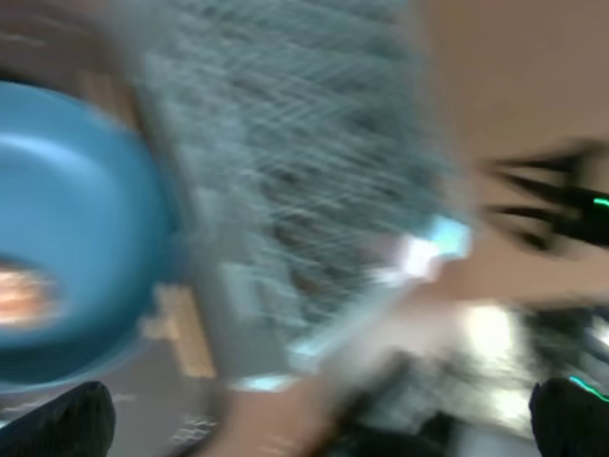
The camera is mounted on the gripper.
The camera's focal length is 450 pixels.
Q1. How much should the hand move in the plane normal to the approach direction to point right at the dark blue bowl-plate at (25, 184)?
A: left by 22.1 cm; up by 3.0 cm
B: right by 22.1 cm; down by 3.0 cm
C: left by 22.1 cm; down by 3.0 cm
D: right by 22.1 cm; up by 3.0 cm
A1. C

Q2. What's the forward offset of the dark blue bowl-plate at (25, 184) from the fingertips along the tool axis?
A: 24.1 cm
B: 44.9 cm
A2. A

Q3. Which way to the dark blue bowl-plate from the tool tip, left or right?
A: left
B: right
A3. A

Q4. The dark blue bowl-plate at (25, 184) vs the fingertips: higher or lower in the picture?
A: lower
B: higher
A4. B

